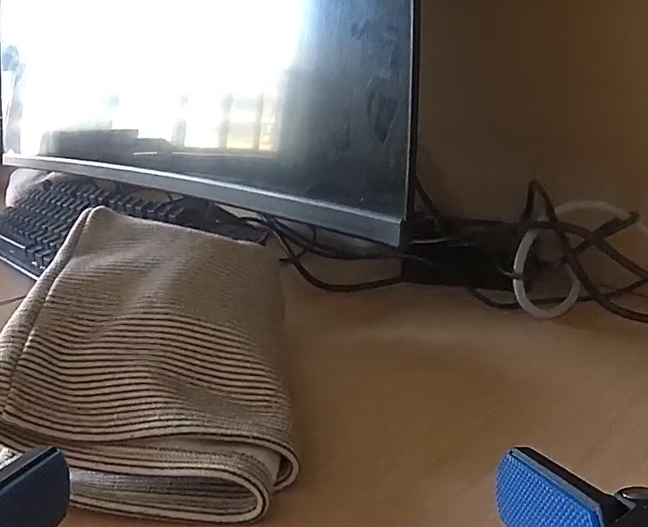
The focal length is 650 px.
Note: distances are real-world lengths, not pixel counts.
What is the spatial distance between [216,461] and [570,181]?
36.0cm

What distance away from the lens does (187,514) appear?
0.28m

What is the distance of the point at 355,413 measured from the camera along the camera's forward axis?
0.36m

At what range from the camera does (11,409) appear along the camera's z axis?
28.7 cm

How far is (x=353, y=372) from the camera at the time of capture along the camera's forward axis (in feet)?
1.35

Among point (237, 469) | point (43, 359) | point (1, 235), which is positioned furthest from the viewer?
point (1, 235)

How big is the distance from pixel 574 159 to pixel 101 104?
0.43 meters

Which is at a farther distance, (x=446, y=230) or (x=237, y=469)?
(x=446, y=230)

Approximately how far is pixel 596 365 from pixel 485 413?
0.09 m

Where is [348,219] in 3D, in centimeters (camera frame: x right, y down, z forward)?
(1.4, -2.6, 39.2)

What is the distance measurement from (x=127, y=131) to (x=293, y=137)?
0.735 feet

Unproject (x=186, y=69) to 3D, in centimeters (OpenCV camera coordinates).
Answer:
(-10.4, -15.0, 49.2)

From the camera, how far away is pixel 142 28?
0.53 metres

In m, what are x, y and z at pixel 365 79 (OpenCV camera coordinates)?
(0.024, -0.103, 0.366)

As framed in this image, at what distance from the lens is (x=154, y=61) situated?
523 mm

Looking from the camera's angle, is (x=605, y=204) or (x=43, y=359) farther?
(x=605, y=204)

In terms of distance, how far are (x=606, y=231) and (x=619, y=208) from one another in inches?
0.79

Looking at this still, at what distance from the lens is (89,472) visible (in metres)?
0.30

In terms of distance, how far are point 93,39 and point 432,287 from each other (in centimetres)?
39.4

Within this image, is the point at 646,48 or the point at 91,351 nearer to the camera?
the point at 91,351

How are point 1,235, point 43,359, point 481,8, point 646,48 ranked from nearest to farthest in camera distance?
1. point 43,359
2. point 646,48
3. point 481,8
4. point 1,235

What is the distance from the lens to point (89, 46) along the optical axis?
60.3cm

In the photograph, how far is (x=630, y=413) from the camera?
0.34 meters
